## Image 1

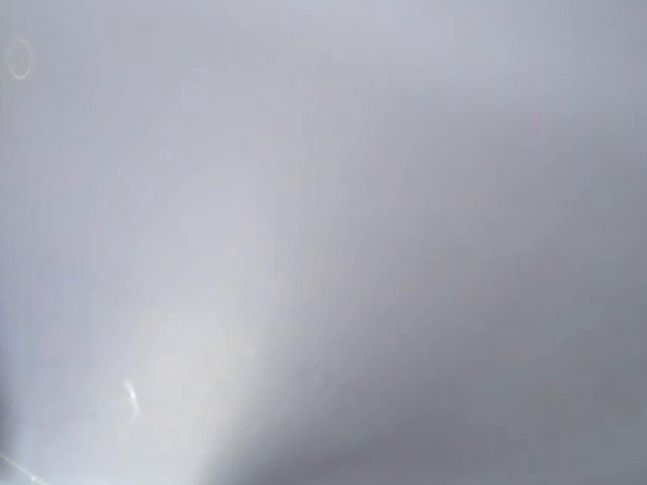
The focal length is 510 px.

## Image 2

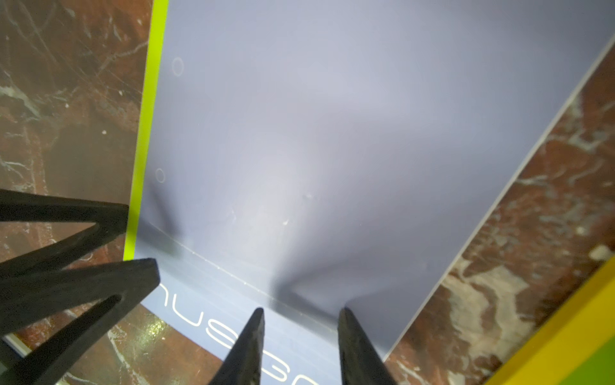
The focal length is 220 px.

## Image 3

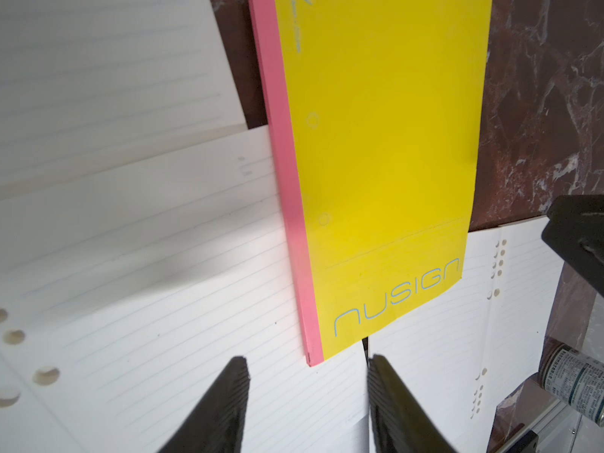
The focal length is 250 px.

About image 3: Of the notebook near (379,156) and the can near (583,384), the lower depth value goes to the notebook.
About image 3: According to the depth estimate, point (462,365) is 25 centimetres from the camera.
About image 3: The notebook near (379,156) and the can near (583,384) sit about 45 centimetres from each other.
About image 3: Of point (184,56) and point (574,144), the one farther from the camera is point (574,144).
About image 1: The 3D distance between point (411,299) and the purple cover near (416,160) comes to 2 centimetres.
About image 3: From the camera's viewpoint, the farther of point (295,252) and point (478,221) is point (478,221).
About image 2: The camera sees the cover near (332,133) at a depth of 8 centimetres.
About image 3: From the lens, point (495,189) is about 22 centimetres away.
